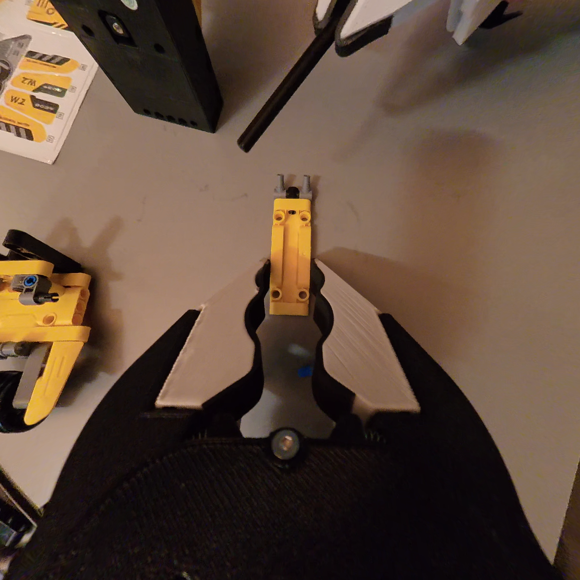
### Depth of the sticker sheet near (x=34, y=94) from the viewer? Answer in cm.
Somewhere near 16.7 cm.

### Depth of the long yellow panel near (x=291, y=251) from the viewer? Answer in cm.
Somewhere near 15.2 cm.

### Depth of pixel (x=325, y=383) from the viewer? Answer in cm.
Somewhere near 7.0 cm.

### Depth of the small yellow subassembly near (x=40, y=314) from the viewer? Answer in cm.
Somewhere near 13.3 cm.

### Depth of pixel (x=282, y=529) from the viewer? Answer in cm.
Somewhere near 4.1 cm.

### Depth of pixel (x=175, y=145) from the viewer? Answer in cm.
Somewhere near 16.4 cm.

